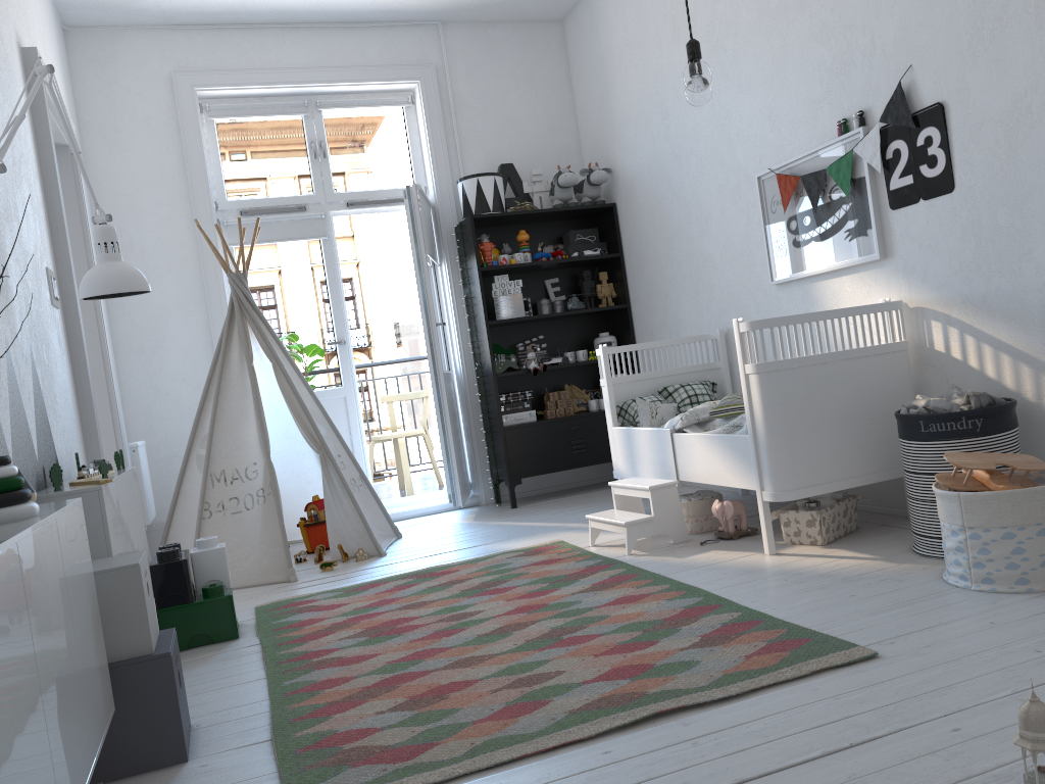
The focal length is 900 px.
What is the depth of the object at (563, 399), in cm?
549.6
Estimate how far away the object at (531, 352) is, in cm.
547.5
